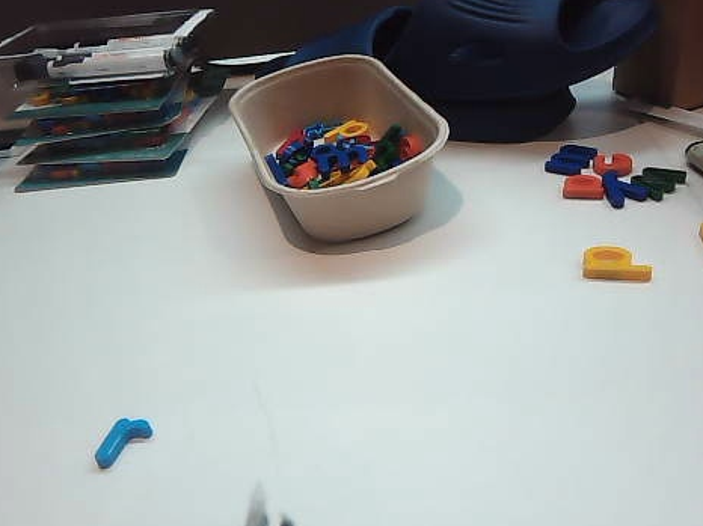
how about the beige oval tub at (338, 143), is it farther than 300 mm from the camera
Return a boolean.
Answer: True
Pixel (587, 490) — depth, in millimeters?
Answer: It's roughly 253 mm from the lens.
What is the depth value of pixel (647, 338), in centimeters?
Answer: It's about 31.7 cm away.
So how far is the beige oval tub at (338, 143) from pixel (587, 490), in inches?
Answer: The distance is about 11.7 in.
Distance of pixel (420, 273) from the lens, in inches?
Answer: Maybe 15.0 in.
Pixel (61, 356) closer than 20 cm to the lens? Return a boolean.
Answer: False
